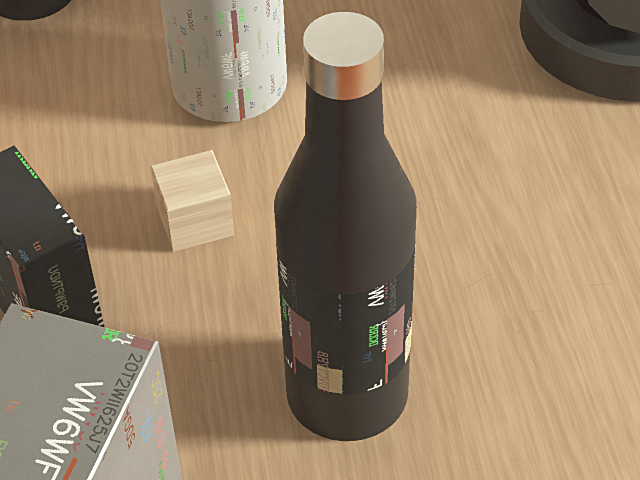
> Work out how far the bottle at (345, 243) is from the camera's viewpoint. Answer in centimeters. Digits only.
60.1
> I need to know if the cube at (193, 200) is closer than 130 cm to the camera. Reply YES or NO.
YES
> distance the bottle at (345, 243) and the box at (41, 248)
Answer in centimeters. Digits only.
15.7
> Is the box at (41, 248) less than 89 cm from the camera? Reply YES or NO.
YES
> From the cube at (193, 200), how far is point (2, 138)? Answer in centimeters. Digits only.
14.4
